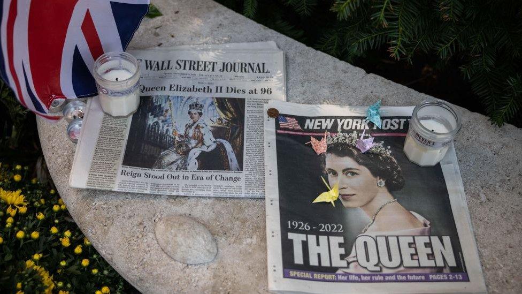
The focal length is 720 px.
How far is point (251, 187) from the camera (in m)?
0.994
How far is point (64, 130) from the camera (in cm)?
105.4
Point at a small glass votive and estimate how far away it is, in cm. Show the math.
Pixel: (431, 132)
Endpoints: (417, 164), (444, 101)
Size in pixels = √((444 - 417)² + (164 - 101)²) = 69 px
Actual size ≈ 9.5 cm
Depth = focal length × actual size / size in pixels = 720 × 9.5 / 69 = 99.1 cm
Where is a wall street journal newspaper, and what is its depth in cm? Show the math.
Pixel: (186, 123)
Endpoints: (69, 183), (283, 75)
Size in pixels = √((283 - 69)² + (183 - 75)²) = 240 px
Actual size ≈ 35.0 cm
Depth = focal length × actual size / size in pixels = 720 × 35.0 / 240 = 105.0 cm
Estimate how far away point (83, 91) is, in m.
1.061
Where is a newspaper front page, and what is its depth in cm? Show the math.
Pixel: (363, 197)
Endpoints: (266, 147), (484, 285)
Size in pixels = √((484 - 266)² + (285 - 147)²) = 258 px
Actual size ≈ 35.0 cm
Depth = focal length × actual size / size in pixels = 720 × 35.0 / 258 = 97.7 cm
